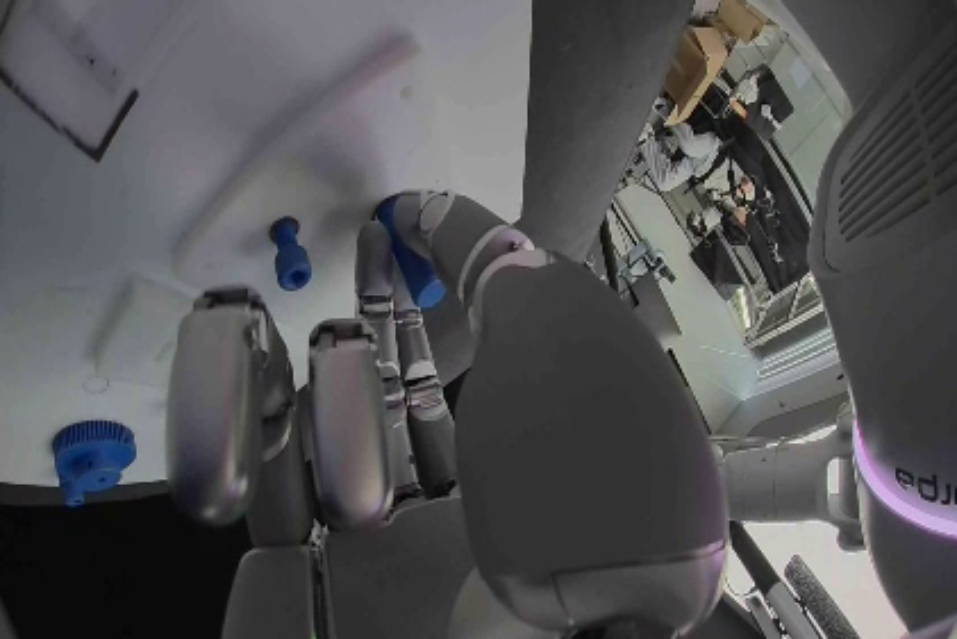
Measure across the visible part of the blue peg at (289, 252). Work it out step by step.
Real size: about 2.4 cm
Edge pixels: (284, 216), (296, 290)
Size in pixels = sqrt((296 - 284)^2 + (290 - 216)^2) = 75 px
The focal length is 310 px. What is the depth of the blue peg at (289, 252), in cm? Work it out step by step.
Depth = focal length * real size / size in pixels = 310 * 2.4 / 75 = 9.9 cm
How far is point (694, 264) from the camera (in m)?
2.888
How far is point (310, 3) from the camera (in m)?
0.058
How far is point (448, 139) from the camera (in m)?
0.130
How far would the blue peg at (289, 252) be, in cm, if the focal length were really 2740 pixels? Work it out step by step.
Depth = focal length * real size / size in pixels = 2740 * 2.4 / 75 = 87.7 cm
